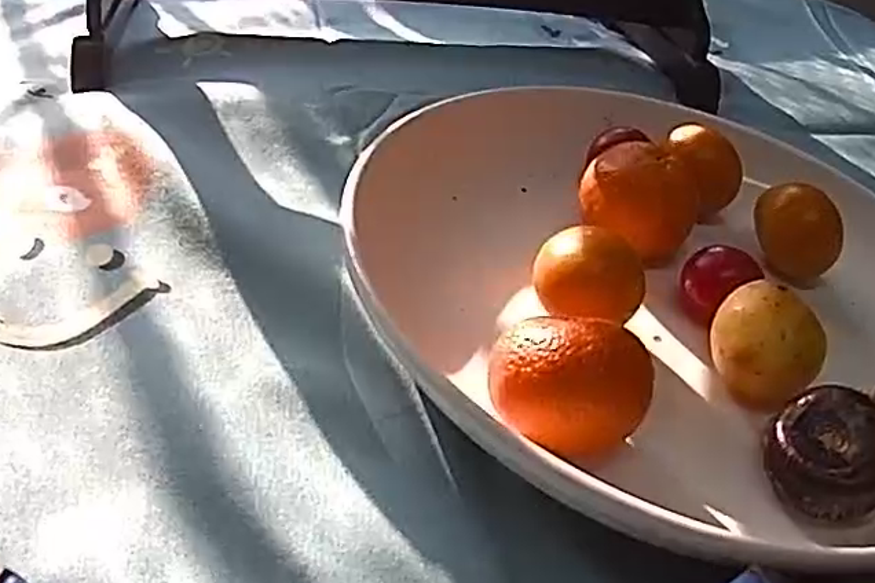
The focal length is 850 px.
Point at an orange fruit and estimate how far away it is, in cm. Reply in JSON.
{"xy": [570, 381], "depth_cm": 20.9}
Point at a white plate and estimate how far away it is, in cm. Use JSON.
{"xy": [456, 201], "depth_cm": 32.3}
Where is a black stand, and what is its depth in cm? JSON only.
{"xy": [654, 2], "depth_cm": 48.0}
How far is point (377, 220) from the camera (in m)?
0.279
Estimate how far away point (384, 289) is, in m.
0.252
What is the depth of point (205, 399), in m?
0.243
